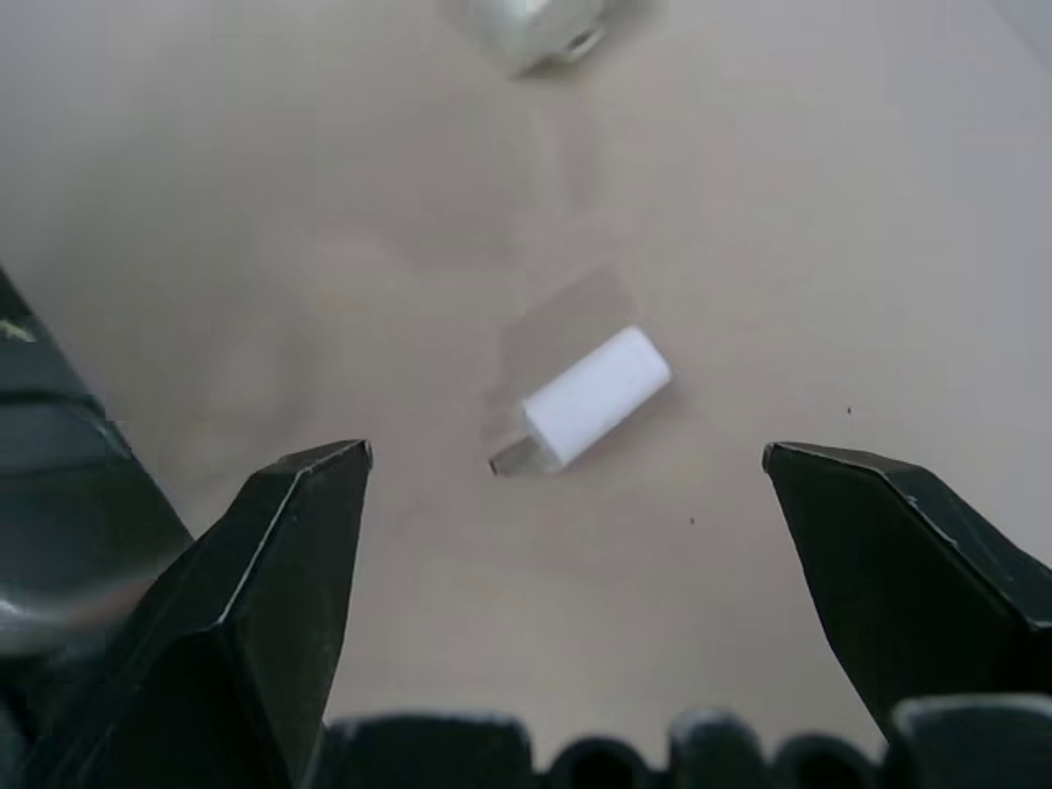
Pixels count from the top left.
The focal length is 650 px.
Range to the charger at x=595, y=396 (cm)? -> Roughly 19.3 centimetres from the viewpoint.
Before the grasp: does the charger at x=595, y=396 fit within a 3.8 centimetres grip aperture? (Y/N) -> Y
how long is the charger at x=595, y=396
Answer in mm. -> close to 66 millimetres
